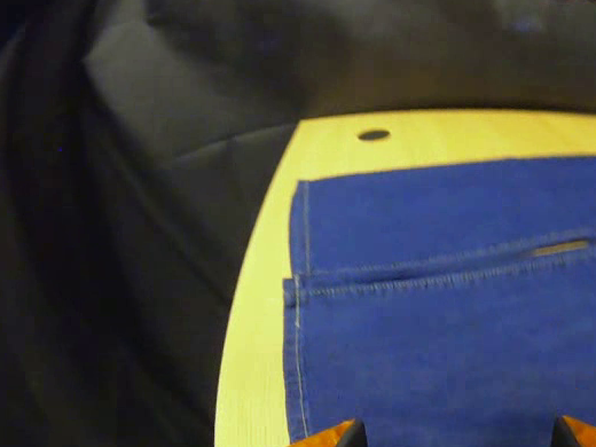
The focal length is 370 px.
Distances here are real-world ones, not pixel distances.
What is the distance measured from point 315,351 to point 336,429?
8.7cm

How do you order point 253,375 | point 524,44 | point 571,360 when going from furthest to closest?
point 524,44, point 253,375, point 571,360

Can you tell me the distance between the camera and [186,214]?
30.89 inches

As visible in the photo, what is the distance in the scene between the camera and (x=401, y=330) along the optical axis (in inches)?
7.67

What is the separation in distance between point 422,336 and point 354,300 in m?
0.05

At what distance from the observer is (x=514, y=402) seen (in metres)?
0.13

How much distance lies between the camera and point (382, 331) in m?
0.20

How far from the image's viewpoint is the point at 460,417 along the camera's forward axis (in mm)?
137

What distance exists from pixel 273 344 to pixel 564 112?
69.7 centimetres

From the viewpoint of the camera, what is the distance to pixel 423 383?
161 mm

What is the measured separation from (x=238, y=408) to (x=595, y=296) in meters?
0.23

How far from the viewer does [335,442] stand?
10.5 centimetres

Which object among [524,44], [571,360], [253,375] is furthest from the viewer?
[524,44]

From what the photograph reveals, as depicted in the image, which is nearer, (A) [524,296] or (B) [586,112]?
(A) [524,296]

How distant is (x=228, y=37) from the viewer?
0.61 m

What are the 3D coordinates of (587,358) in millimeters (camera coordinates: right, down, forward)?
(146, 80, 134)

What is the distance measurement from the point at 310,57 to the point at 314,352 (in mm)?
591

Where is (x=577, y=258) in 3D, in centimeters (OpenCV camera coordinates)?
(18.9, 2.3, 19.6)

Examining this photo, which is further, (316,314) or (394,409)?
(316,314)

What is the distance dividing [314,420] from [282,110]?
2.009 ft

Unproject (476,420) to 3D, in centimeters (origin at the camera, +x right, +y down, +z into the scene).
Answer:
(7.5, 10.5, 13.2)

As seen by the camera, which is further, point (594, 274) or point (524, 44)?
point (524, 44)

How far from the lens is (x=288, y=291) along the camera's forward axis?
25.5 centimetres
